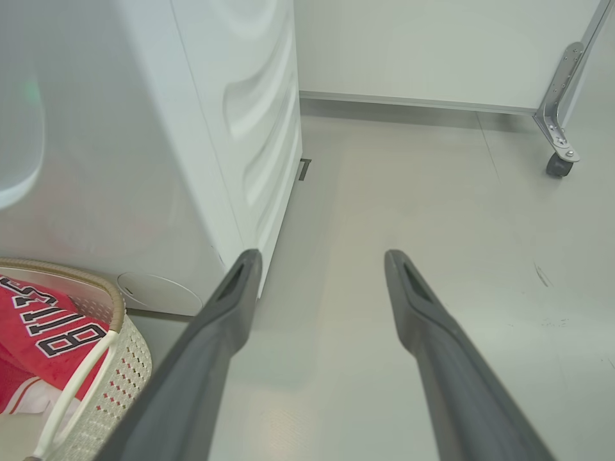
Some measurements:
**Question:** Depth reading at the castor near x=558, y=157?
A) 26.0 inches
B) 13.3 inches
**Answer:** A

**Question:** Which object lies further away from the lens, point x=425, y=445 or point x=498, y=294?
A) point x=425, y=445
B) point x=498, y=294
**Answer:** B

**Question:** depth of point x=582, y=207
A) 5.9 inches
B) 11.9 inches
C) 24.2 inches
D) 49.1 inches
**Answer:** C

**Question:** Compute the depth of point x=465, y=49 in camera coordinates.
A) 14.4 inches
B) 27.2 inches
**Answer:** B

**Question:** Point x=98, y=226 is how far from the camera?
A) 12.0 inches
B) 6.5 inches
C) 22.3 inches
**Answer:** A

